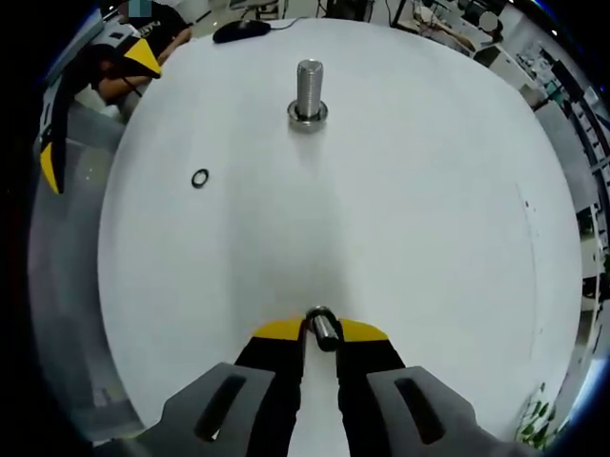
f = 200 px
What is the depth value of the large bolt located at (308, 94)?
(1) 0.071 m (2) 0.128 m
=> 2
If I'm looking through this camera, how far away is the small washer located at (201, 178)?
(1) 1.029 m (2) 0.153 m (3) 0.288 m (4) 0.545 m
=> 2
Is the point at (156, 213) out past 0.07 m from the camera?
(1) No (2) Yes
=> 2
What's the range from the camera to the point at (183, 97)?
(1) 0.177 m (2) 0.102 m
=> 1
Where along the depth axis is the point at (223, 342), counting from the camera?
(1) 0.036 m (2) 0.236 m (3) 0.126 m (4) 0.067 m
=> 3
How far away does the point at (313, 69) sit from the point where this was shot?
(1) 0.023 m (2) 0.105 m (3) 0.049 m
=> 2
